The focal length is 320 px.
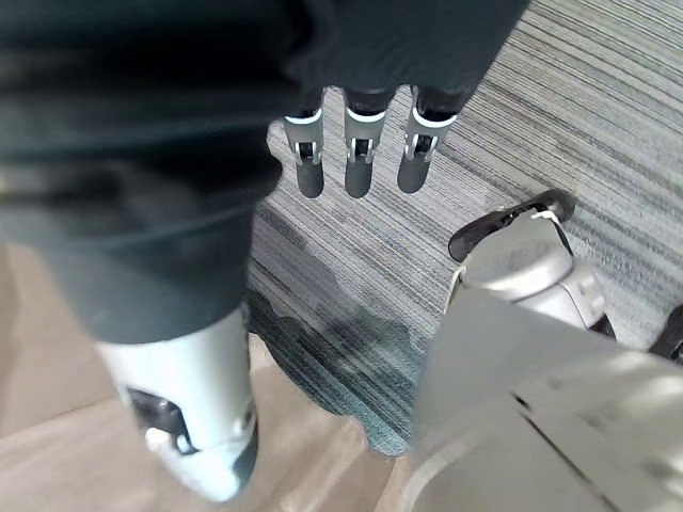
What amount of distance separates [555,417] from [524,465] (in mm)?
24

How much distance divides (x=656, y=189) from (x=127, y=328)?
66.0 centimetres

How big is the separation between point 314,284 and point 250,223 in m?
0.644

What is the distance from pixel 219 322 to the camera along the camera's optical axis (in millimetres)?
68

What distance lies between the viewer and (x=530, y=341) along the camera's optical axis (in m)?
0.176

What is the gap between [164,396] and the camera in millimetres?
70

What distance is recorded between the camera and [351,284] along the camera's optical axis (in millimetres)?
667

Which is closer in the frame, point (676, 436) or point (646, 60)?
point (676, 436)

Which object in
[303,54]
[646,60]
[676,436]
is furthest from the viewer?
[646,60]

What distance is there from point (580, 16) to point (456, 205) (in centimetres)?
31.6

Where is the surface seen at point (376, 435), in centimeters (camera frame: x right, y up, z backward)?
(9.5, -36.6, -70.6)

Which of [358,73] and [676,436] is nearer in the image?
[358,73]

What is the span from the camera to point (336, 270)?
67.8 cm

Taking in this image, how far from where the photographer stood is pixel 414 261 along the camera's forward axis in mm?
610

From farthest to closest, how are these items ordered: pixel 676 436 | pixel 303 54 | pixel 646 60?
1. pixel 646 60
2. pixel 676 436
3. pixel 303 54

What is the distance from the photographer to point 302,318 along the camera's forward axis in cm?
73.8

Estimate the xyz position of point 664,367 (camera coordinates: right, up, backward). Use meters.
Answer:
(0.134, -0.040, -0.128)

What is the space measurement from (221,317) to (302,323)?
0.684 meters

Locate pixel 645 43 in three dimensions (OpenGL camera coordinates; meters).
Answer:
(0.440, 0.318, -0.437)

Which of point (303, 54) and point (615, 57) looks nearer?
point (303, 54)

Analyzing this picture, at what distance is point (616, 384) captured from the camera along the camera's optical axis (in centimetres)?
12.8

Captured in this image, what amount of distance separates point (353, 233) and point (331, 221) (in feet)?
0.184

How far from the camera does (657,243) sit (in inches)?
18.56
